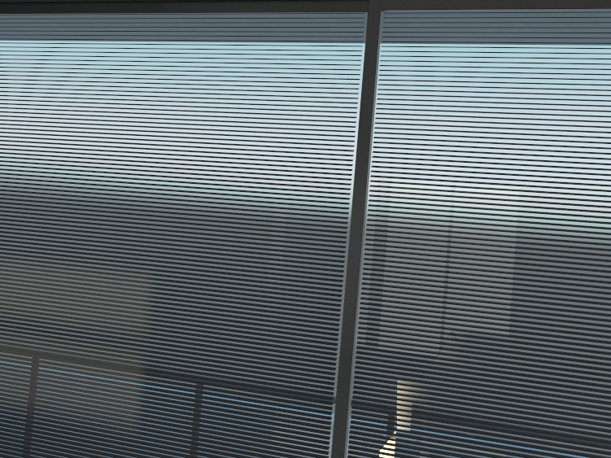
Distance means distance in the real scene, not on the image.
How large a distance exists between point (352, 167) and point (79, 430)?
158cm

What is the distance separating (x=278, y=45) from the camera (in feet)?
9.35

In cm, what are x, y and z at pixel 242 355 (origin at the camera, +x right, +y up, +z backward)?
(-25, -49, -285)

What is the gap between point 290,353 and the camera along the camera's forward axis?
280 centimetres

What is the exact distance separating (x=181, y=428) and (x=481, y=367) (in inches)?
47.1

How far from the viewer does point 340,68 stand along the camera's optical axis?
9.21 ft

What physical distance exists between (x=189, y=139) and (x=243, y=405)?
1092 mm

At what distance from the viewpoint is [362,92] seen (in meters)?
2.75

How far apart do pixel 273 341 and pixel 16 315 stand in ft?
3.85

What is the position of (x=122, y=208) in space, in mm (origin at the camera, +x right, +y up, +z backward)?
(-769, 85, -3002)

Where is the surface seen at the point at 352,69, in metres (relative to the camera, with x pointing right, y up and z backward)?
(0.18, 0.62, -2.77)

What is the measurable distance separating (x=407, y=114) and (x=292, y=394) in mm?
1159

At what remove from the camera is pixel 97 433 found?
3011 mm

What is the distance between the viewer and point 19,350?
3.10 metres

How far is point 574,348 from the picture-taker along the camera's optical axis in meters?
2.55

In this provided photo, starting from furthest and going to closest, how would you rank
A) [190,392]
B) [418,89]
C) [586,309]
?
1. [190,392]
2. [418,89]
3. [586,309]

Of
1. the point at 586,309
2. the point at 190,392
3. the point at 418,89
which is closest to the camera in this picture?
the point at 586,309

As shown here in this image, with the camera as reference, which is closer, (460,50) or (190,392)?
(460,50)

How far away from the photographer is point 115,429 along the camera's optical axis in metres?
2.98

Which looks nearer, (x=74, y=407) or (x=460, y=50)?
(x=460, y=50)

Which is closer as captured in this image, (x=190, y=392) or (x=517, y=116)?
(x=517, y=116)

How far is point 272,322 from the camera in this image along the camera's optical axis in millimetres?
2816

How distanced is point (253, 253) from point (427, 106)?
2.87ft
